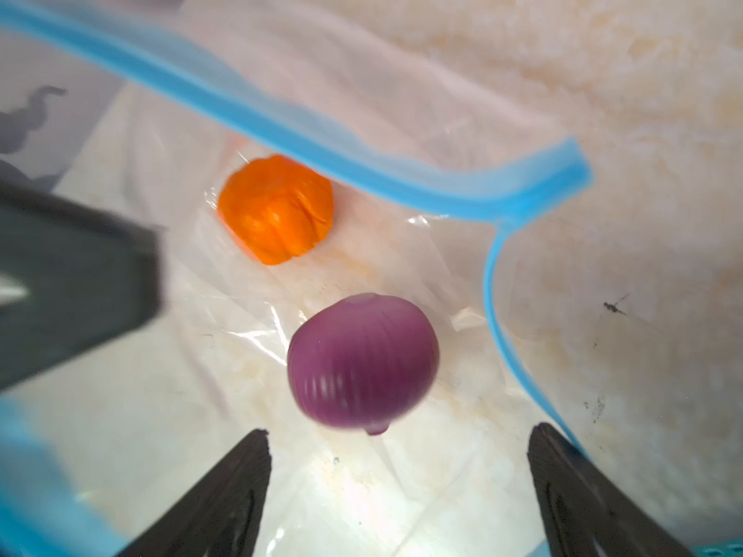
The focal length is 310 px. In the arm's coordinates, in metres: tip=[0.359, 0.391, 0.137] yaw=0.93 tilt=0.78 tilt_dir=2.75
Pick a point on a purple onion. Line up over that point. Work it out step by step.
Purple onion: pixel (363, 352)
Spot straight below the gripper: (440, 398)
Offset right in the picture ≈ -0.023 m
Offset up in the picture ≈ 0.025 m
Picture right, in the arm's axes = (cos(yaw), sin(yaw)) = (cos(0.93), sin(0.93)) = (0.598, 0.802)
Picture up, in the arm's axes = (-sin(yaw), cos(yaw)) = (-0.802, 0.598)
Move = offset right × picture right + offset up × picture up = -0.023 × (0.598, 0.802) + 0.025 × (-0.802, 0.598) = (-0.034, -0.003) m
New position = tip + move = (0.359, 0.391) + (-0.034, -0.003) = (0.325, 0.388) m
Length of the move = √((-0.034)² + (-0.003)²) = 0.034 m
Lined up before moving (within 0.02 m)? 0.034 ≥ 0.02, so no
